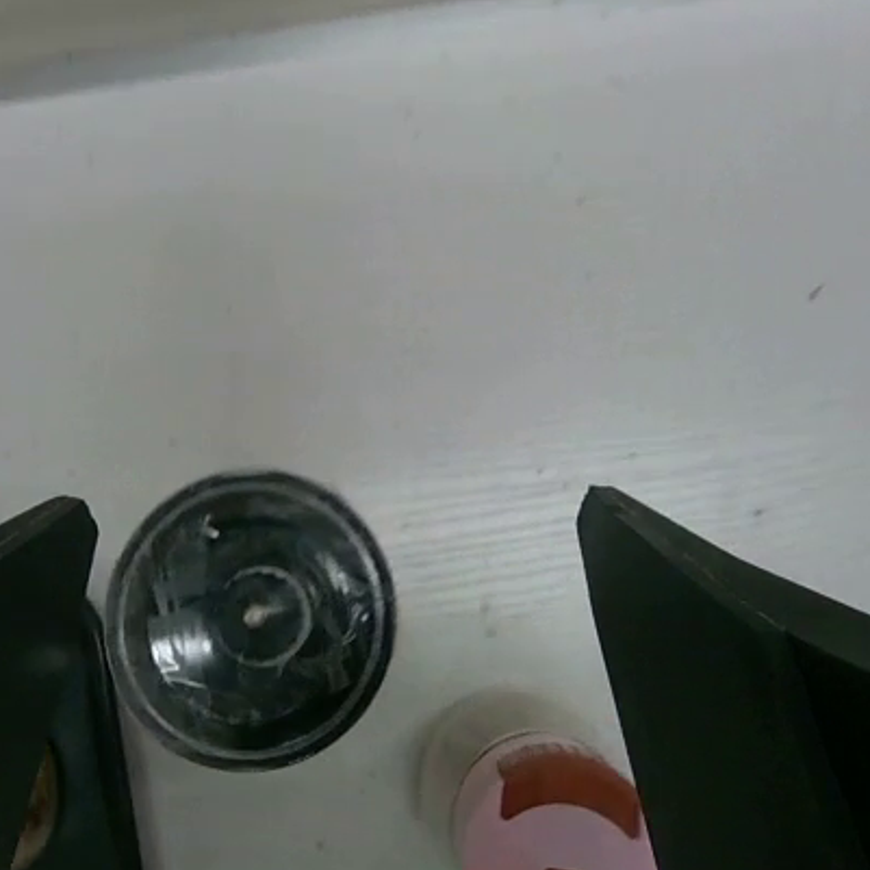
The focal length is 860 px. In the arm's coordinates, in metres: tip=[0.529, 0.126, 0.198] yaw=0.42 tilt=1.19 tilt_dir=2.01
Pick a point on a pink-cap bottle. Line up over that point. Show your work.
Pink-cap bottle: at (543, 845)
Spot straight below the gripper: (352, 548)
Error right in the picture ≈ 0.040 m
Error up in the picture ≈ -0.063 m
Picture right, in the arm's axes = (cos(yaw), sin(yaw)) = (cos(0.42), sin(0.42)) = (0.913, 0.408)
Picture up, in the arm's axes = (-sin(yaw), cos(yaw)) = (-0.408, 0.913)
Move = error right × picture right + error up × picture up = 0.040 × (0.913, 0.408) + (-0.063) × (-0.408, 0.913) = (0.062, -0.041) m
New position = tip + move = (0.529, 0.126) + (0.062, -0.041) = (0.591, 0.085) m
Distance to move = √(0.062² + (-0.041)²) = 0.074 m
Lined up before moving (within 0.02 m)? 0.074 ≥ 0.02, so no
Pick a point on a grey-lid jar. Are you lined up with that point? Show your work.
Grey-lid jar: at (250, 619)
Spot straight below the gripper: (352, 548)
Error right in the picture ≈ -0.022 m
Error up in the picture ≈ -0.014 m
Picture right, in the arm's axes = (cos(yaw), sin(yaw)) = (cos(0.42), sin(0.42)) = (0.913, 0.408)
Picture up, in the arm's axes = (-sin(yaw), cos(yaw)) = (-0.408, 0.913)
Move = error right × picture right + error up × picture up = -0.022 × (0.913, 0.408) + (-0.014) × (-0.408, 0.913) = (-0.014, -0.022) m
New position = tip + move = (0.529, 0.126) + (-0.014, -0.022) = (0.515, 0.104) m
Distance to move = √((-0.014)² + (-0.022)²) = 0.026 m
Lined up (within 0.02 m)? 0.026 ≥ 0.02, so no
